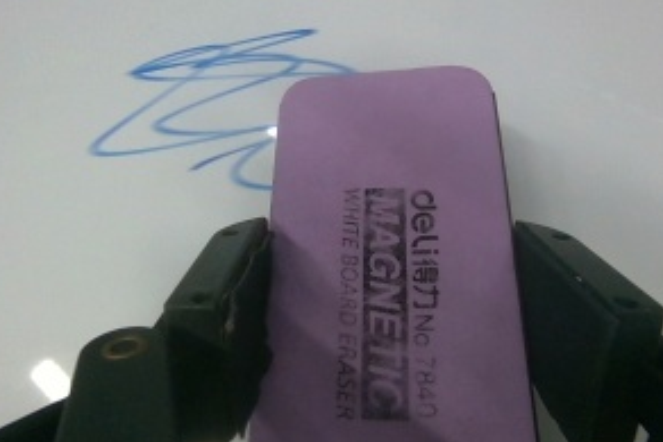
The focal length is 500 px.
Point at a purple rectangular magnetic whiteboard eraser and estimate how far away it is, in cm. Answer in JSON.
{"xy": [391, 422], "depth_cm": 7.6}
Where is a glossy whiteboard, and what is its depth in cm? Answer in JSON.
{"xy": [73, 82], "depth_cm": 17.0}
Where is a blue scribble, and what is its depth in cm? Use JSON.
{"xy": [241, 64], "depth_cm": 16.2}
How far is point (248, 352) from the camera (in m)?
0.075
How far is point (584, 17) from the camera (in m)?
0.152
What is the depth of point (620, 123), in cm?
13.6
